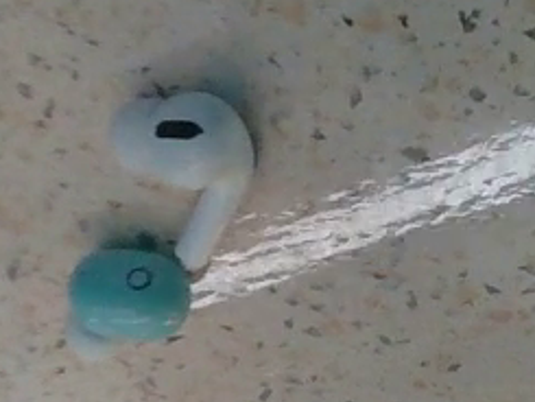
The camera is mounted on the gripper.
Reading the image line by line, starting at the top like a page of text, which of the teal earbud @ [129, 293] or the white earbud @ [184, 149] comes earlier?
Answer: the white earbud
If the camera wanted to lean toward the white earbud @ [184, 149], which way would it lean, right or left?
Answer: left
